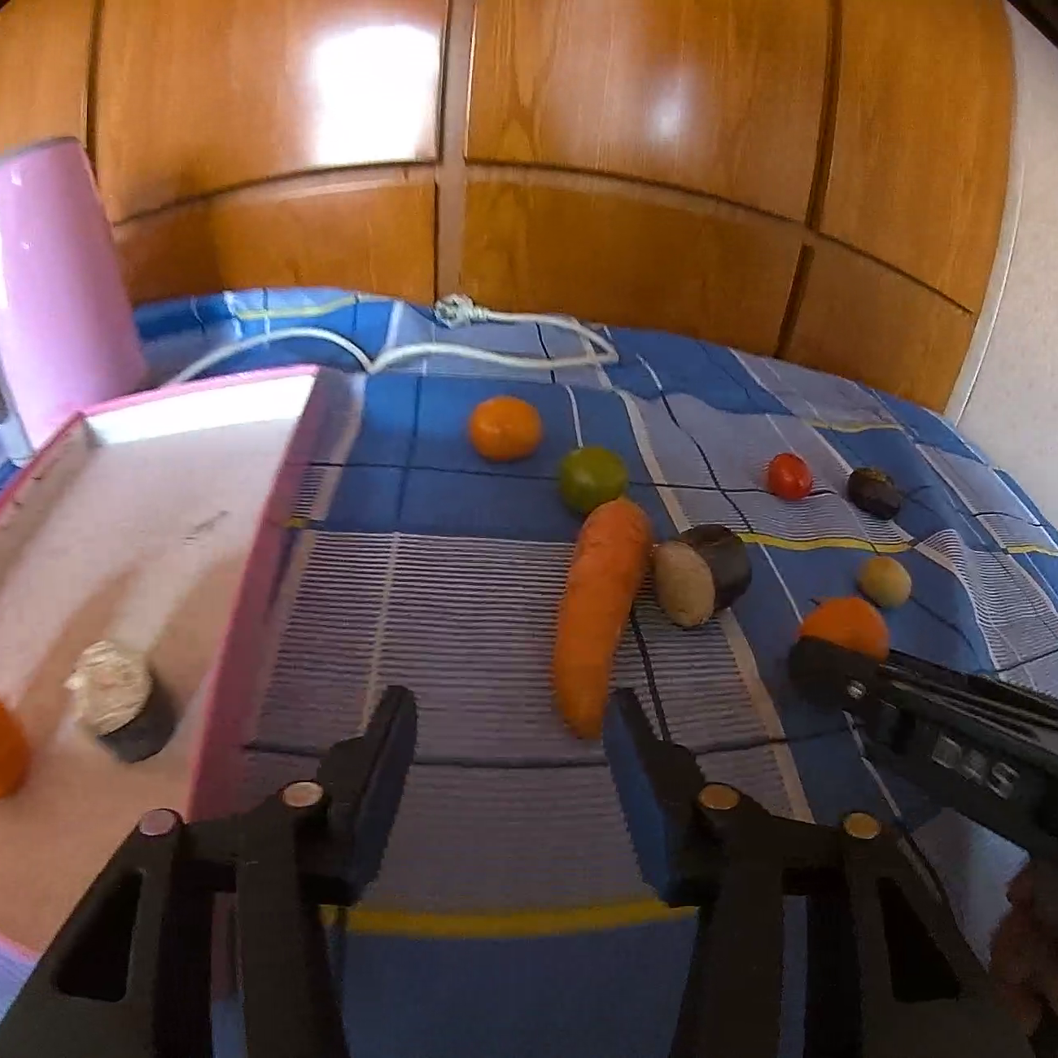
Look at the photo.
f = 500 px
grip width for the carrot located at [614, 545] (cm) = 2.3
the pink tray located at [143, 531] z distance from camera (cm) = 19.3
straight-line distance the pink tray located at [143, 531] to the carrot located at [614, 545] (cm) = 21.3
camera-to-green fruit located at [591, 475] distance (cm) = 21.8
